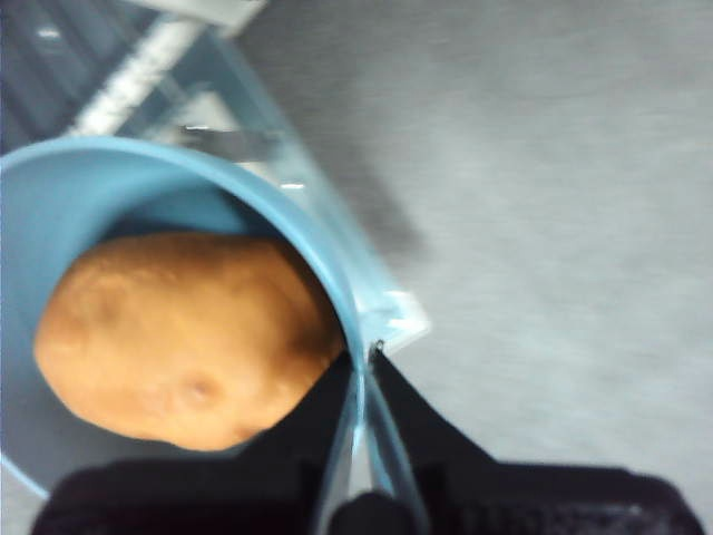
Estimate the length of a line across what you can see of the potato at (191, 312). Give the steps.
Actual span ≈ 5.8 cm
Endpoints: (179, 447), (199, 233)
Span in pixels = sqrt((199 - 179)^2 + (447 - 233)^2) = 215 px
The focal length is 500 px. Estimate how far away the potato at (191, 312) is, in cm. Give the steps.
Depth = focal length * actual span / span in pixels = 500 * 5.8 / 215 = 13.5 cm
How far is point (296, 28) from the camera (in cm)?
25.5
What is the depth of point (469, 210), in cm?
24.7
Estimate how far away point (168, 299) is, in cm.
12.7
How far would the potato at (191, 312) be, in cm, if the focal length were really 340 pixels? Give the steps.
Depth = focal length * actual span / span in pixels = 340 * 5.8 / 215 = 9.2 cm
